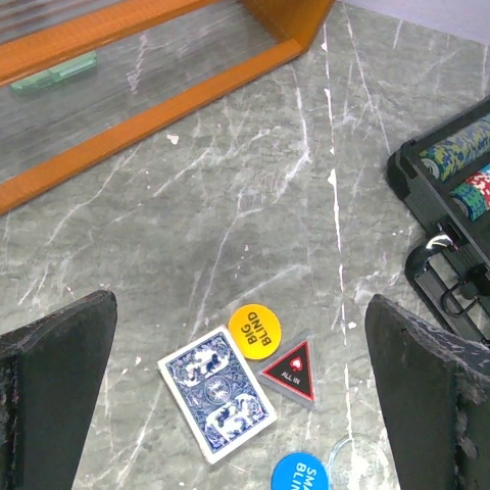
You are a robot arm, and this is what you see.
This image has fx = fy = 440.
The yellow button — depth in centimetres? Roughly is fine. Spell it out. Forty centimetres.
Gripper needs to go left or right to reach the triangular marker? Right.
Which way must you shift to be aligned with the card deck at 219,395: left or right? Left.
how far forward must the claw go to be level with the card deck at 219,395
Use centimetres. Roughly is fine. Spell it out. Five centimetres.
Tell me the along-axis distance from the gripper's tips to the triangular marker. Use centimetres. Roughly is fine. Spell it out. Eight centimetres.
